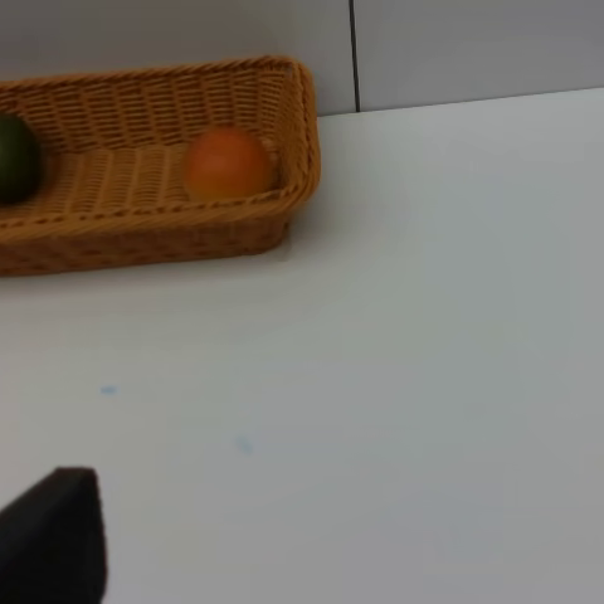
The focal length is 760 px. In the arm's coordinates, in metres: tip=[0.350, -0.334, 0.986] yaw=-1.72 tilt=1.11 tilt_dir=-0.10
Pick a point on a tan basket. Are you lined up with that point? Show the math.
Tan basket: at (130, 239)
Spot straight below the gripper: below the picture
Gap right in the picture ≈ -0.168 m
Gap up in the picture ≈ 0.318 m
Picture right, in the arm's axes = (cos(yaw), sin(yaw)) = (cos(-1.72), sin(-1.72)) = (-0.149, -0.989)
Picture up, in the arm's axes = (-sin(yaw), cos(yaw)) = (0.989, -0.149)
Move = gap right · picture right + gap up · picture up = -0.168 · (-0.149, -0.989) + 0.318 · (0.989, -0.149) = (0.340, 0.119) m
New position = tip + move = (0.350, -0.334) + (0.340, 0.119) = (0.690, -0.215) m
Distance to move = √(0.340² + 0.119²) = 0.360 m
Lined up (within 0.02 m)? 0.360 ≥ 0.02, so no
